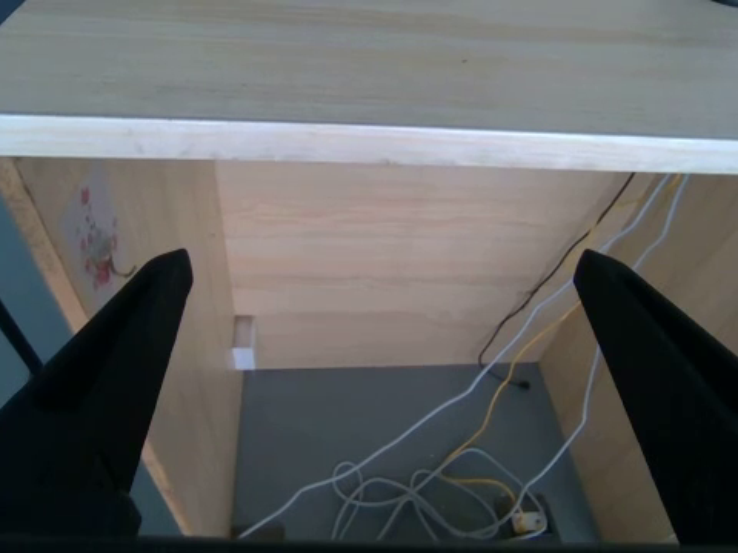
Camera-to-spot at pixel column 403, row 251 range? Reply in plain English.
It's 92.9 centimetres away.
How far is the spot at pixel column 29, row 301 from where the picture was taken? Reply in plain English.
124.5 centimetres, roughly.
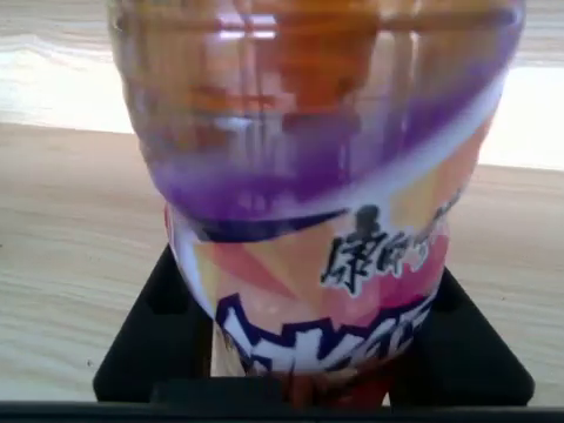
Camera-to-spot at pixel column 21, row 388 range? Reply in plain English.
It's 18.1 centimetres away.
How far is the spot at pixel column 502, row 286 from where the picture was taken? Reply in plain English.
23.4 centimetres, roughly.
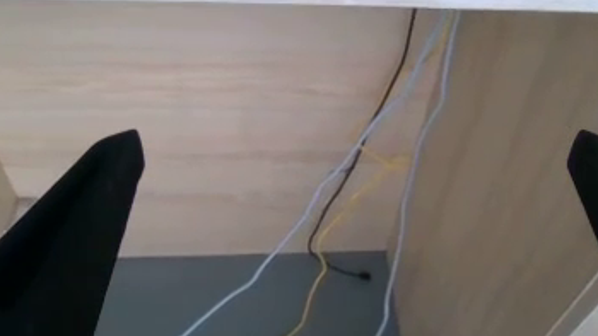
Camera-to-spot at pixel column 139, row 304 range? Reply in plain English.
It's 111.7 centimetres away.
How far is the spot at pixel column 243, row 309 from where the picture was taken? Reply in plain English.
111.8 centimetres, roughly.
